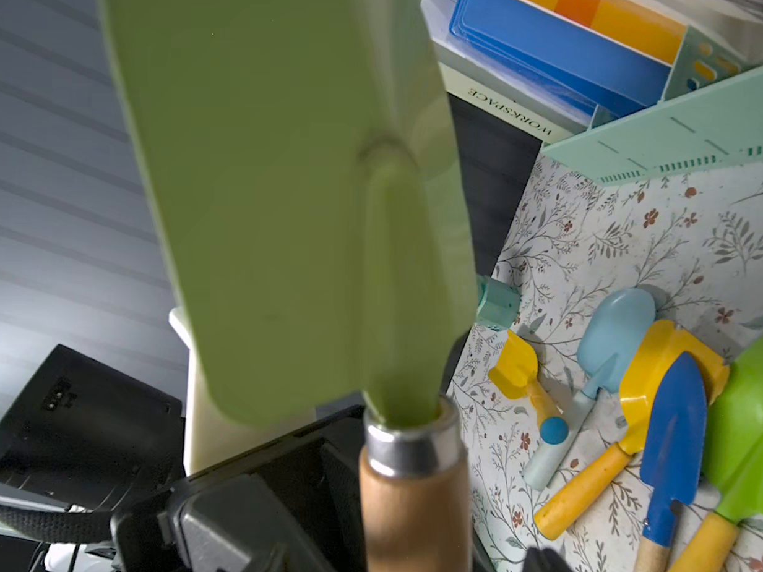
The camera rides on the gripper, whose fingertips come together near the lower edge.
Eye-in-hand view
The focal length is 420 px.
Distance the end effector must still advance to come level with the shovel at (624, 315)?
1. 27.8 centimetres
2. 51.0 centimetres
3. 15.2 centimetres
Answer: 1
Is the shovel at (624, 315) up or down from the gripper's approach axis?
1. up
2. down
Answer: 2
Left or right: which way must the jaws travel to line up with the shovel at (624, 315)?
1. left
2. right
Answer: 2
